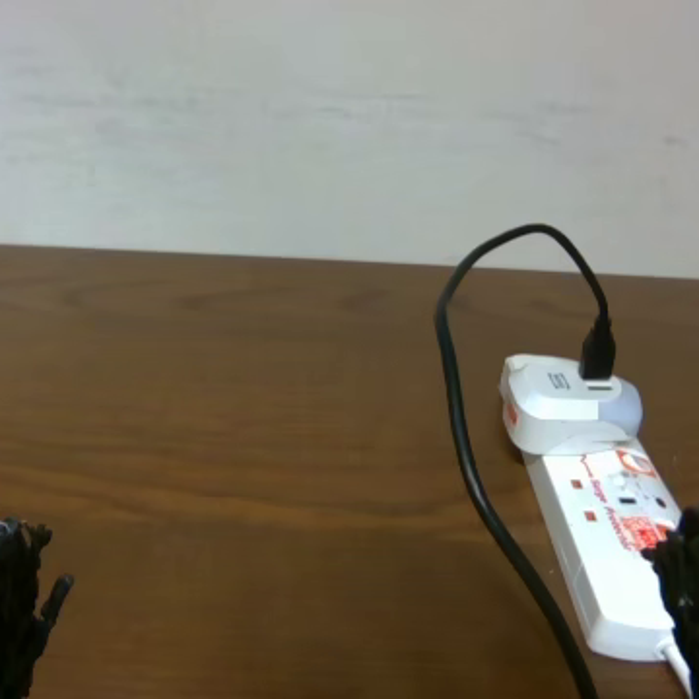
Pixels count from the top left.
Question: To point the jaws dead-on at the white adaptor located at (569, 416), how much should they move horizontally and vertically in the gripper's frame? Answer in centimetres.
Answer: 12.1cm to the right, 10.0cm down.

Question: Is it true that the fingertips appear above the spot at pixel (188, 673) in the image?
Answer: Yes.

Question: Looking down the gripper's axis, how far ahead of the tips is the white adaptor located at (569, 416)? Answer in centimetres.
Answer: 21.5cm.

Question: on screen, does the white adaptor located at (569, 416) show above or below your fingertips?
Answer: Above.

